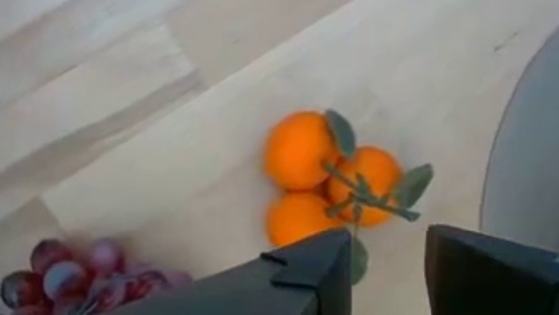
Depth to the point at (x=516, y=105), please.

Close to 33.8 cm.

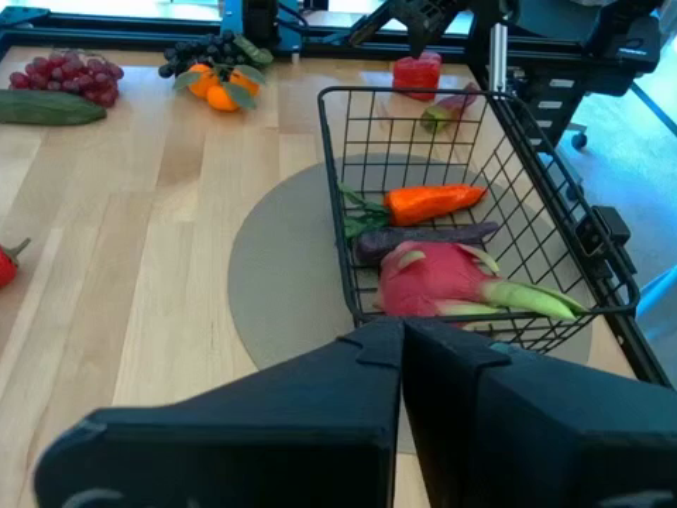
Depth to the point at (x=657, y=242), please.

Close to 175.2 cm.

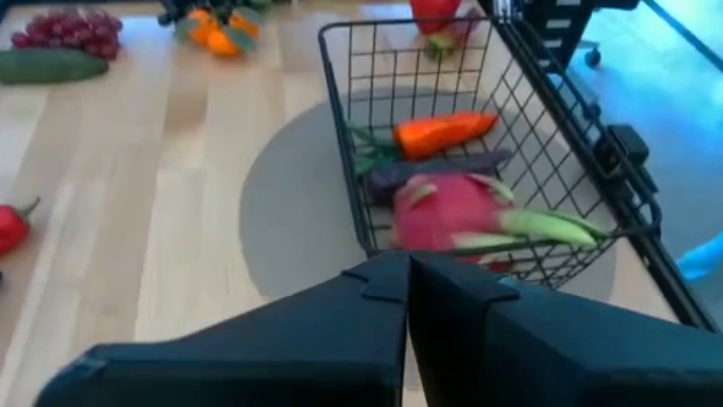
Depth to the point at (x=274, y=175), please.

Close to 49.7 cm.

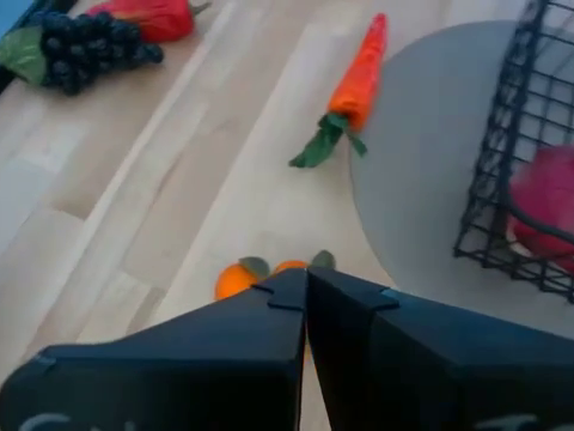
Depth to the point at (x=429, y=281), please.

Close to 33.0 cm.

